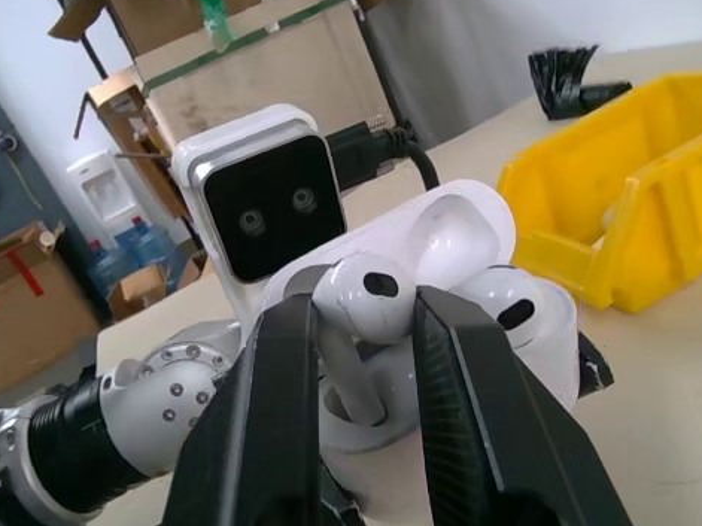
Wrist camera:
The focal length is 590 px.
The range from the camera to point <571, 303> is 11.5 cm.
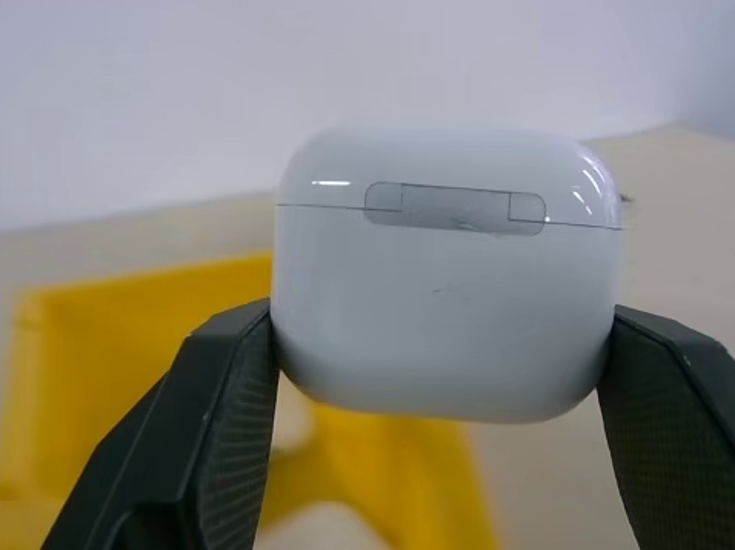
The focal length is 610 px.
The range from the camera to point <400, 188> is 8.8 cm.
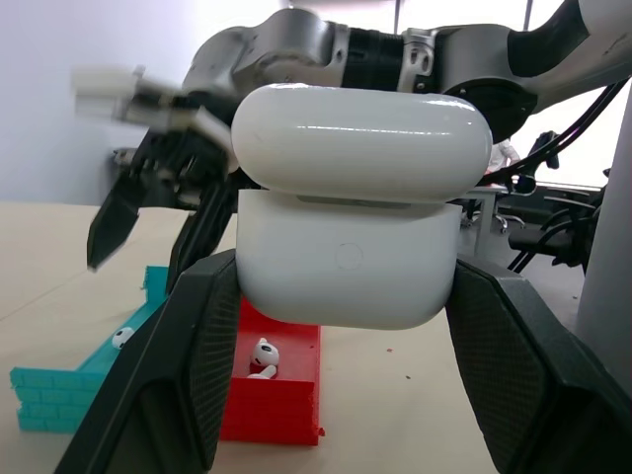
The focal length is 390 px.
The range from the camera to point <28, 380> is 19.8 cm.
